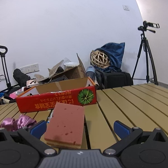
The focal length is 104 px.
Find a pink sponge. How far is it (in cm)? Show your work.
Position in the image: (66, 126)
Opposite edges: (48, 123), (84, 128)
Size in the image = sqrt((84 - 48)^2 + (128 - 123)^2) = 36 px
True size: about 7.2 cm
Depth = focal length * true size / size in the image = 104 * 7.2 / 36 = 20.8 cm
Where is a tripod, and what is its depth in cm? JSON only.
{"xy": [146, 55], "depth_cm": 81.9}
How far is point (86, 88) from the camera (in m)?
0.366
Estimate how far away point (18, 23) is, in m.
0.873
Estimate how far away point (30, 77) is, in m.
1.098
